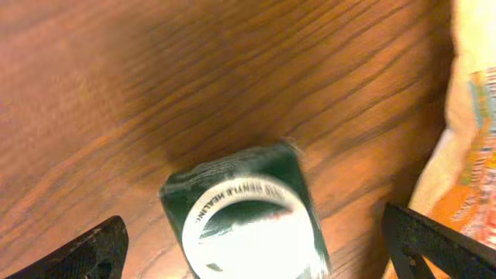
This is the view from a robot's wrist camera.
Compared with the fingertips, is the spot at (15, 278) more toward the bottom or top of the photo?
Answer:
bottom
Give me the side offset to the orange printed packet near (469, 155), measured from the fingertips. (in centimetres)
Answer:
right: 11.9 centimetres
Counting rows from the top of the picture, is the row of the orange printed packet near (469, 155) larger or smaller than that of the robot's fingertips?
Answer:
smaller
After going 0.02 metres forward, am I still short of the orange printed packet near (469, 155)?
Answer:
yes
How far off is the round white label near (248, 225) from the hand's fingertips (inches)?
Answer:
0.4 inches
